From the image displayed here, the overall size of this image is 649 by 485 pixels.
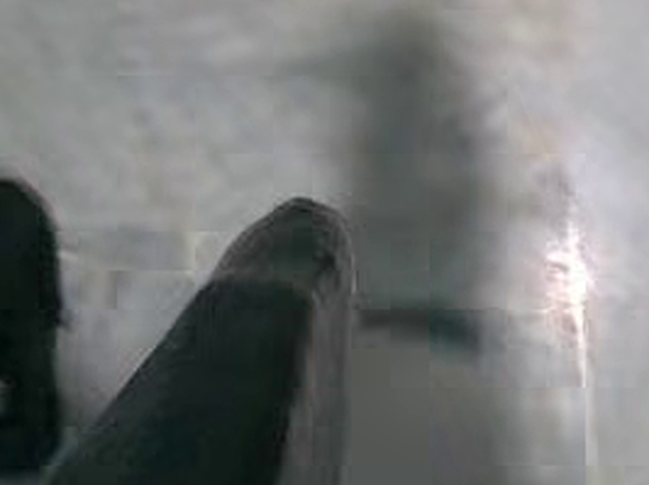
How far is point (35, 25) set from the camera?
2.324 feet

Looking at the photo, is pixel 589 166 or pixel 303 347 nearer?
pixel 303 347

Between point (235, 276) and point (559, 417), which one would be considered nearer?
point (235, 276)

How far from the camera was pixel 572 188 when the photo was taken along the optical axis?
64.9 cm

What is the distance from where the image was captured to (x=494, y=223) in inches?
25.93

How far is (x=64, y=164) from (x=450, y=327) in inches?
11.35

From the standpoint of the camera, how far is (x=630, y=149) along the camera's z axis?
642 mm

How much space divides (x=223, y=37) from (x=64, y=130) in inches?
5.03

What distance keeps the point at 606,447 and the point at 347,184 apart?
24.5 cm

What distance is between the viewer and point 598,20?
2.108 feet

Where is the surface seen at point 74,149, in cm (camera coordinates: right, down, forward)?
(-17.1, -6.5, 70.5)

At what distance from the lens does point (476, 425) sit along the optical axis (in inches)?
26.06

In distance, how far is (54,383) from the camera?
26.62 inches

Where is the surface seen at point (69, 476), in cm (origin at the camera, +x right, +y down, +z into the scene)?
(-1.6, 1.5, 6.5)

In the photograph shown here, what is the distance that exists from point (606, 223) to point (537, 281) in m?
0.060

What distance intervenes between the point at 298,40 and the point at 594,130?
0.685 feet

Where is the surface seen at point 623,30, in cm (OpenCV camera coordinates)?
(19.9, -14.1, 64.0)

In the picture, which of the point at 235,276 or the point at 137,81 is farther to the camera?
the point at 137,81

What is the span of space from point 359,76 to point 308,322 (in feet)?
1.992

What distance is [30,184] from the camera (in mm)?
711

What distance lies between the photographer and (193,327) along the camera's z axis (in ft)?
0.246
